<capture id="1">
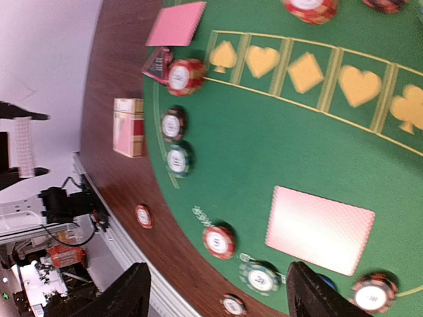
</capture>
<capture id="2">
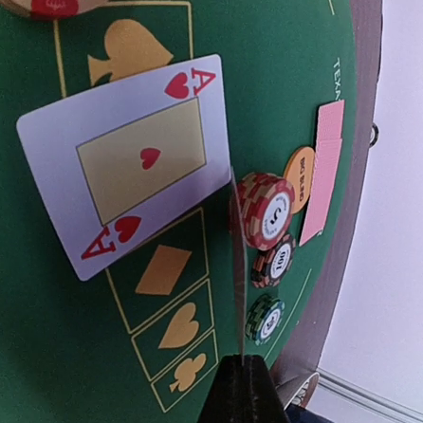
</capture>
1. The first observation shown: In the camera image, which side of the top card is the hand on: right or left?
left
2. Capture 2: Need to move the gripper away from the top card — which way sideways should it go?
right
